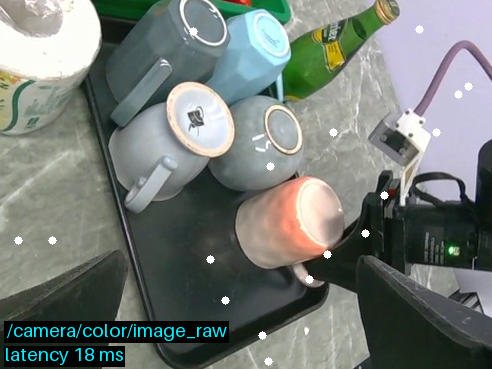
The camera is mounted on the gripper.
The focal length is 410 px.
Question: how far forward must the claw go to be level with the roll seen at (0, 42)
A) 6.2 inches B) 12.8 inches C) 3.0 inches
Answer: A

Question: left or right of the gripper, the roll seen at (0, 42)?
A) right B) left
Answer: B

